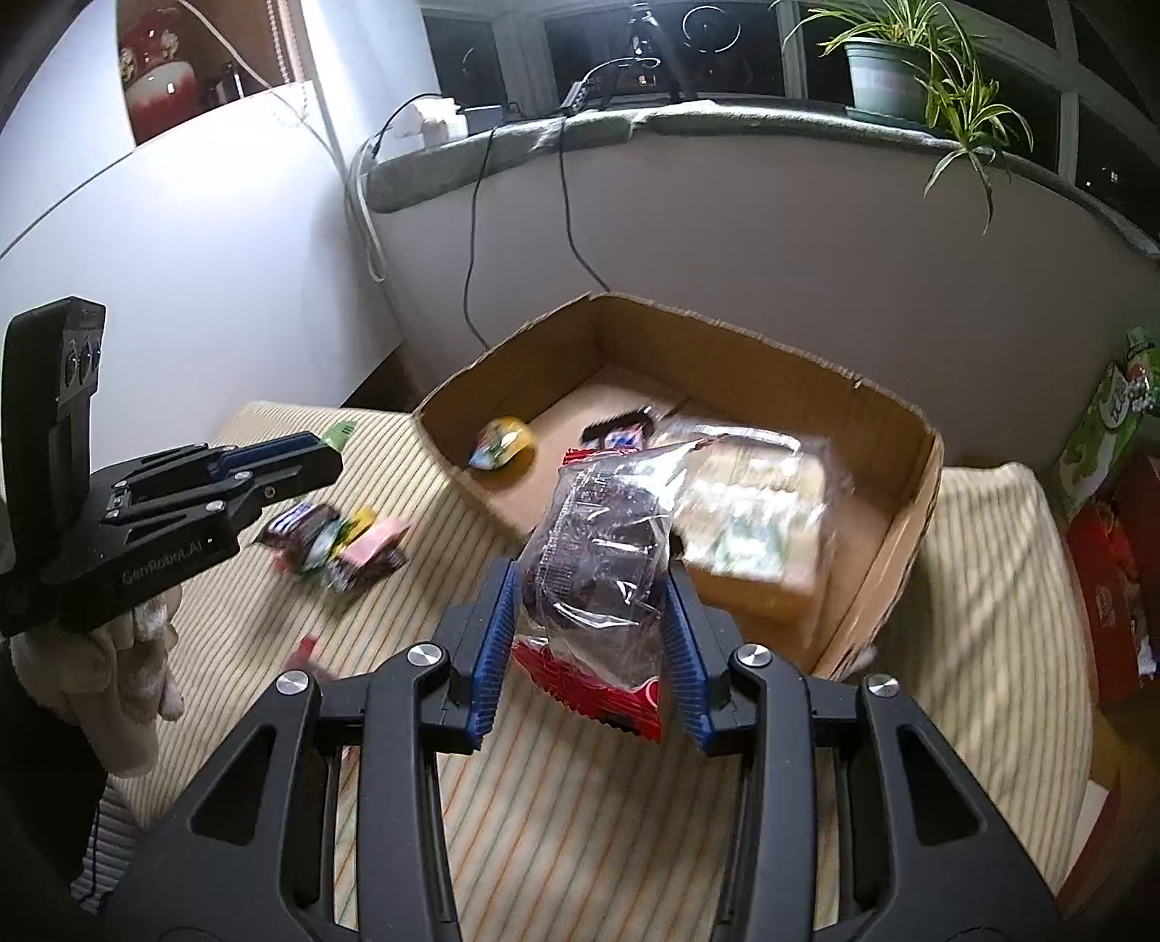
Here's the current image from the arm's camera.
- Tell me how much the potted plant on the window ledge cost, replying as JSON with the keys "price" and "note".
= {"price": null, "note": "The photo doesn't show what the plant cost, so I can't tell."}
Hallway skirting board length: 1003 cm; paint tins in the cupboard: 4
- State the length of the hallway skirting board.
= 1003 cm
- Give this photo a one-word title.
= Sorting
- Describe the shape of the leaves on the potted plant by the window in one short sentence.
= The leaves are long, narrow and arching.
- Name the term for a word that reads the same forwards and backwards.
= A palindrome
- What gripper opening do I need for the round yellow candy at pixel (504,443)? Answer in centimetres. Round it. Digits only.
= 4
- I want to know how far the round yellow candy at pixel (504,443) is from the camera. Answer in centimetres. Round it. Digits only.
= 27
